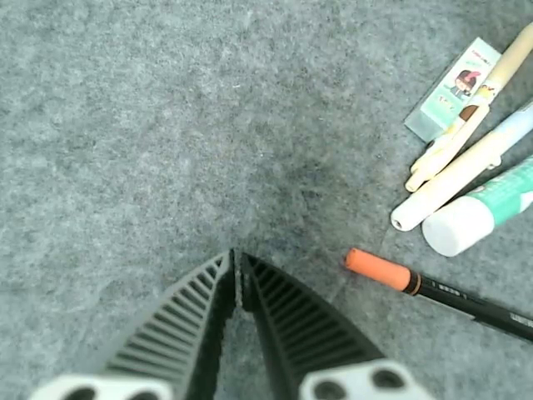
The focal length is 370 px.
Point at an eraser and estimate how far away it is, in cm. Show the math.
Position in the image: (454, 87)
Edge pixels: (440, 79), (466, 101)
Size in the image = sqrt((466 - 440)^2 + (101 - 79)^2) = 34 px
Real size ≈ 1.6 cm
Depth = focal length * real size / size in the image = 370 * 1.6 / 34 = 17.4 cm
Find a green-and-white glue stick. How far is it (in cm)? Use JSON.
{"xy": [487, 217], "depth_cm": 16.1}
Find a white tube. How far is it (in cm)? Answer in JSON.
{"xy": [441, 192], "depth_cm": 16.8}
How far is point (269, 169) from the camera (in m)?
0.164
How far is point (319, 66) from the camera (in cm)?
18.3
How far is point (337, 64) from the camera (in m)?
0.186
